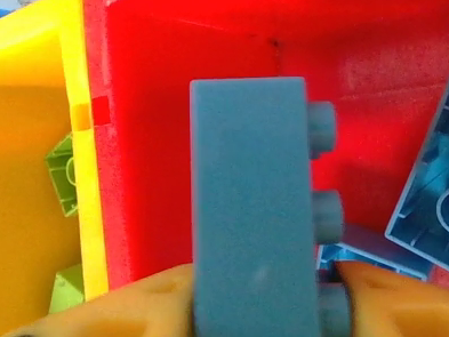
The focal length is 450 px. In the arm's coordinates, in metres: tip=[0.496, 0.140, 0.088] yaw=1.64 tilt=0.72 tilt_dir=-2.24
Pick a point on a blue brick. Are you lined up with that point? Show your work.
Blue brick: pixel (246, 216)
Where the gripper would land, going straight down: (362, 229)
Error right in the image ≈ 0.007 m, ignoring height (the point only appears left of the landing spot because of the viewpoint)
Error up in the image ≈ 0.019 m
Image right, in the arm's axes = (cos(yaw), sin(yaw)) = (cos(1.64), sin(1.64)) = (-0.069, 0.998)
Image up, in the arm's axes = (-sin(yaw), cos(yaw)) = (-0.998, -0.069)
Move = error right * image right + error up * image up = 0.007 * (-0.069, 0.998) + 0.019 * (-0.998, -0.069) = (-0.019, 0.006) m
New position = tip + move = (0.496, 0.140) + (-0.019, 0.006) = (0.477, 0.146) m
Distance to move = sqrt((-0.019)^2 + 0.006^2) = 0.01992 m
Lined up (within 0.02 m)? 0.01992 < 0.02, so yes
